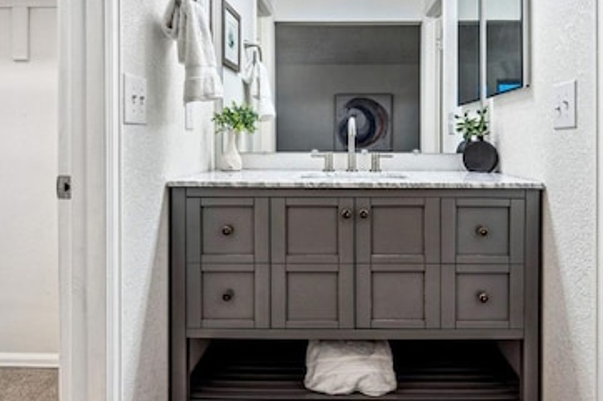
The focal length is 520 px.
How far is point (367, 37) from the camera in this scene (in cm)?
233

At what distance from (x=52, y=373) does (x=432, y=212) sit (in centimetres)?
188

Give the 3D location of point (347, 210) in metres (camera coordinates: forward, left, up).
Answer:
(1.70, -0.15, -0.03)

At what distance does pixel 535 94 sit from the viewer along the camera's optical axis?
1.71 m

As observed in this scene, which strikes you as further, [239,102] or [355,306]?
[239,102]

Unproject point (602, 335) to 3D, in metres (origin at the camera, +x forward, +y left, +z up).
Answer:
(1.28, -0.75, -0.33)

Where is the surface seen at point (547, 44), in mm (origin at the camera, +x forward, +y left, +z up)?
(1583, -798, 507)

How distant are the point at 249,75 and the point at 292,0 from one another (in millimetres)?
403

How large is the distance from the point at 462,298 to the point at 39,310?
1.95 meters

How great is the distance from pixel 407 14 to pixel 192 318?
1.58m

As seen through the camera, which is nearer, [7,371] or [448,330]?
[448,330]

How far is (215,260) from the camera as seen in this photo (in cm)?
176

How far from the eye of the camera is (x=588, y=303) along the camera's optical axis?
1347 millimetres

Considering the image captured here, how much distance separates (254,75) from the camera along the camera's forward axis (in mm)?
2412

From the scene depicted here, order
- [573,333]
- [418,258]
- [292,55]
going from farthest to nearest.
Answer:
[292,55]
[418,258]
[573,333]

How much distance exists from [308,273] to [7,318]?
1.66 m

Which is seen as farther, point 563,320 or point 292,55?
point 292,55

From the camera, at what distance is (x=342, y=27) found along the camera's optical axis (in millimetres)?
2335

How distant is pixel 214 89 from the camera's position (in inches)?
68.1

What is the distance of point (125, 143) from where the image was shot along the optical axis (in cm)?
143

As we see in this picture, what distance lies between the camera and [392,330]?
1.73 meters

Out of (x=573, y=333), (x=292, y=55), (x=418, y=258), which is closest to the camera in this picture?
(x=573, y=333)

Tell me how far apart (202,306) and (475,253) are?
2.97ft
